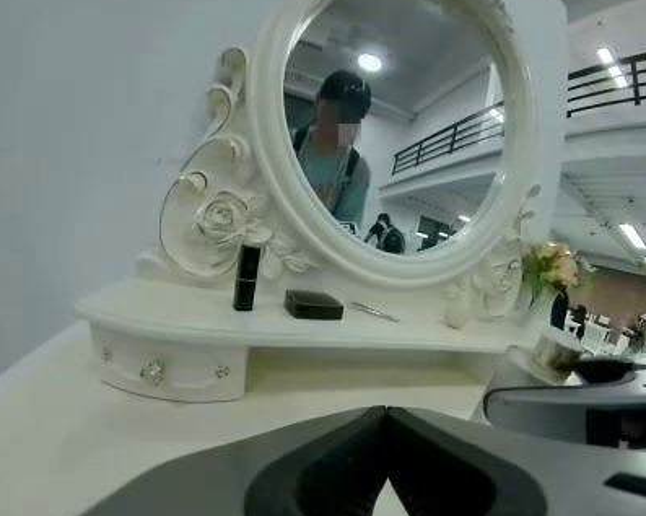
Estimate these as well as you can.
Which sits in front relative to the camera, the spot at (279, 476) or the spot at (238, 217)?
Answer:
spot at (279, 476)
Determine the distance from the spot at (238, 217) to the spot at (581, 171). [cm] Roughly is fine.
Answer:
362
Please compute the straight-line distance between the spot at (433, 386) and the spot at (279, 476). [cm] Roughly is fine.
Answer:
36
What's the depth to the spot at (196, 218)? [cm] Roughly is fine.
Answer:
32
I need to know: is the spot at (479, 65) nearer the camera than the spot at (433, 386) is? (Y/N)
Answer:
N
